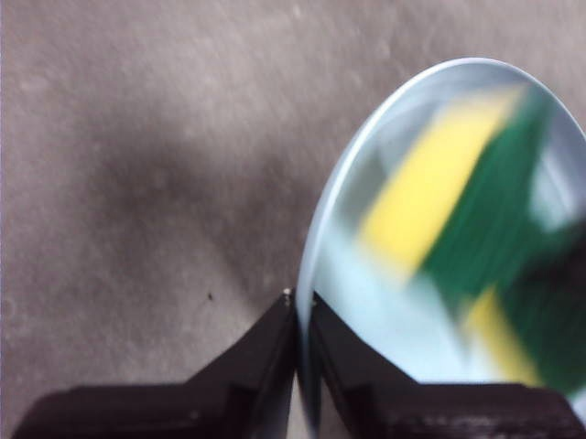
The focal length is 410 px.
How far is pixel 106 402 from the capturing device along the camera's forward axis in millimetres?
55

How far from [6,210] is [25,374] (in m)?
0.09

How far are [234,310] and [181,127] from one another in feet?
0.41

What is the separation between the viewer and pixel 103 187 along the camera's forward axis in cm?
25.1

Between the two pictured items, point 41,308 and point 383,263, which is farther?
point 41,308

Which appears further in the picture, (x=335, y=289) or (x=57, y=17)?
(x=57, y=17)

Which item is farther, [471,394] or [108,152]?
[108,152]

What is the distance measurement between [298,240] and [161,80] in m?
0.14

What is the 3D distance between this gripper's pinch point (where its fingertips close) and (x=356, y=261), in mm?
39

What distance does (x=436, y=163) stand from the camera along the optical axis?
0.562 feet

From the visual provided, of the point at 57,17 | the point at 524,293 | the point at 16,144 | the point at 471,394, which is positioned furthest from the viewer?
the point at 57,17

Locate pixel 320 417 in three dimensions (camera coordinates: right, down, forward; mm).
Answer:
(5, 47, 100)

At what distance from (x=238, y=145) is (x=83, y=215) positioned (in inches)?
4.03

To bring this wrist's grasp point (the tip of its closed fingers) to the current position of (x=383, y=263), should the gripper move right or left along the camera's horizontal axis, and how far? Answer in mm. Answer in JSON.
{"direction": "right", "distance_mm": 31}

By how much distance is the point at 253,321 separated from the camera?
24.5 cm

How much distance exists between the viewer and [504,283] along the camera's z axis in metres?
0.18

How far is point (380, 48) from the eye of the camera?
33.2 centimetres

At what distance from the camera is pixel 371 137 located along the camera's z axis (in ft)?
0.51

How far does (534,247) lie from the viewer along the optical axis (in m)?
0.19

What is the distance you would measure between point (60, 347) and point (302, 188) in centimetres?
16.6

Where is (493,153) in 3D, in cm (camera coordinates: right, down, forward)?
(8.4, -2.9, 18.2)

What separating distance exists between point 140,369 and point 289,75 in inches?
8.58

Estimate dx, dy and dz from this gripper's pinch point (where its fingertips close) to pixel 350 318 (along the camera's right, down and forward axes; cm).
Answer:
(1.7, 0.6, 2.5)

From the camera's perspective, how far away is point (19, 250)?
0.762ft

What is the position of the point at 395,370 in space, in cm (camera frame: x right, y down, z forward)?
(1.9, 3.0, 8.3)

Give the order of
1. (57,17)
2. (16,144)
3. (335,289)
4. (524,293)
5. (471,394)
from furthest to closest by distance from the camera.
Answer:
1. (57,17)
2. (16,144)
3. (524,293)
4. (335,289)
5. (471,394)

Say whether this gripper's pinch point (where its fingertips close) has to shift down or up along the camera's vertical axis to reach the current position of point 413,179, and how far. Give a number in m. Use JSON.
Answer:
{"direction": "up", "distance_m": 0.046}
